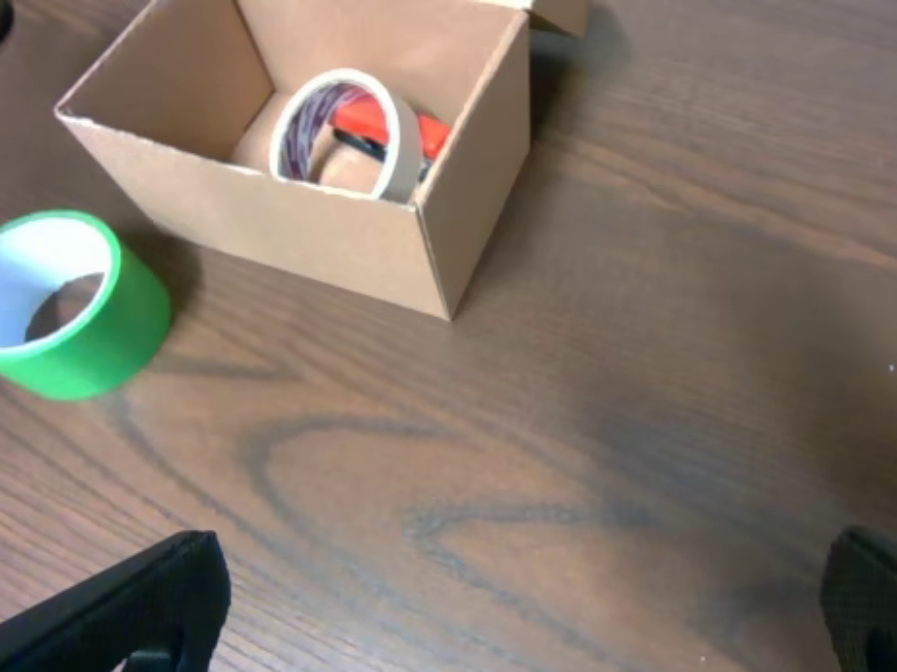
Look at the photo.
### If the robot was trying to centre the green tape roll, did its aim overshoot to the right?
Yes

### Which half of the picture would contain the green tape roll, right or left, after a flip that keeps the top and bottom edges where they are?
Right

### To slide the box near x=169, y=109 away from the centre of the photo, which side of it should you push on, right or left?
Right

